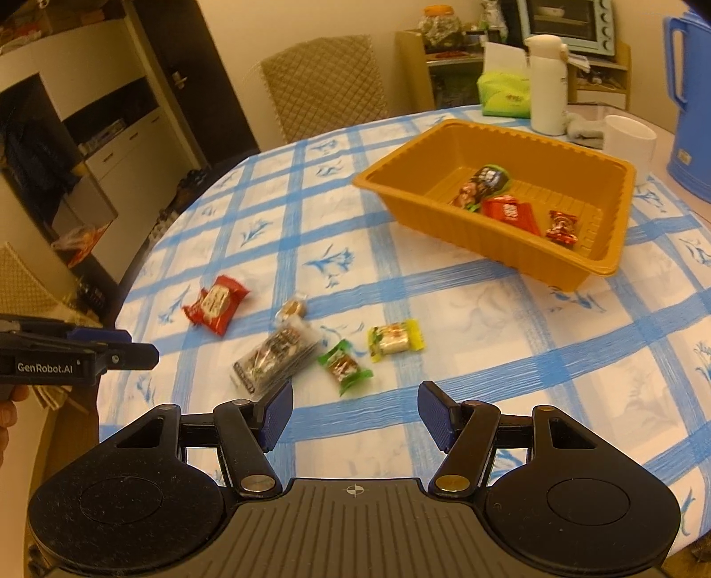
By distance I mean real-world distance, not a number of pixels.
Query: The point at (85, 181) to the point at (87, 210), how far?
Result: 22.9 cm.
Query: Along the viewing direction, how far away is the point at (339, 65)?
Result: 99.3 cm.
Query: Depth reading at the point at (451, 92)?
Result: 118.8 cm.
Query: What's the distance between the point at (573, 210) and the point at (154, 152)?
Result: 298.4 cm.
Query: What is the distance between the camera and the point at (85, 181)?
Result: 154.8 cm.
